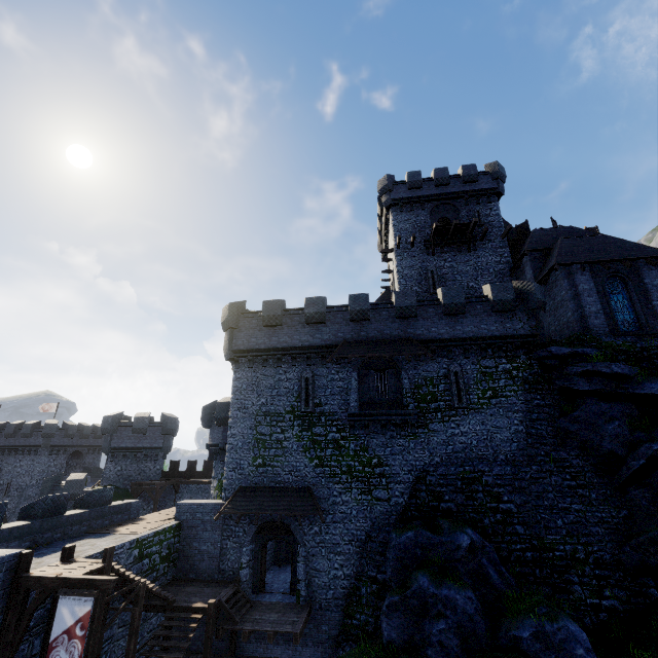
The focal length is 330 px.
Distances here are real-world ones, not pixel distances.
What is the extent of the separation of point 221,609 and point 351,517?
24.7 ft

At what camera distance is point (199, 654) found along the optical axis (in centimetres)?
1705

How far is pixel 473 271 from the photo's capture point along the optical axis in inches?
1117

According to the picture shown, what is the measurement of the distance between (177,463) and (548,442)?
35.5 meters

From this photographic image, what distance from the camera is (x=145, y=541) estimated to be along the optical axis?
16.4 m

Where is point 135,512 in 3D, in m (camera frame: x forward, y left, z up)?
(20.58, 12.12, -11.48)

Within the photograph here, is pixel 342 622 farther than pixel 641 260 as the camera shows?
No

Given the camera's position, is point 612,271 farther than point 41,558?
Yes

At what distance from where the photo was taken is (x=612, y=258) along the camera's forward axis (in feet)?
68.3

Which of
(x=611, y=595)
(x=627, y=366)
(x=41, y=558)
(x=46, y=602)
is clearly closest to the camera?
(x=46, y=602)

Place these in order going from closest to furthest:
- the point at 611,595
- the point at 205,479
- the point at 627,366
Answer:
the point at 611,595 < the point at 627,366 < the point at 205,479

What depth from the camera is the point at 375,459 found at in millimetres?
19281

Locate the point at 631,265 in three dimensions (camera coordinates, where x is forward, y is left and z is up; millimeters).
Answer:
(20266, -18651, 3895)

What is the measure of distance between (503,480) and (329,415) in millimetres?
10108

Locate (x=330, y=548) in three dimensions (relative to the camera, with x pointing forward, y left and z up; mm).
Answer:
(18078, -85, -12061)

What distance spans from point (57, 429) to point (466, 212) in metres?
56.6

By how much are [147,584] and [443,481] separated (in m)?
14.8

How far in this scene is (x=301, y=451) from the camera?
20016 millimetres

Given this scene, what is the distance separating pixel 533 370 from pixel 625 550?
9.12m

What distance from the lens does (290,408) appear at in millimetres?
21000

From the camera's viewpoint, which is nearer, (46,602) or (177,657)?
(46,602)

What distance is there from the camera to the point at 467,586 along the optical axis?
13.7 m

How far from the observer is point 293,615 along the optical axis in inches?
633
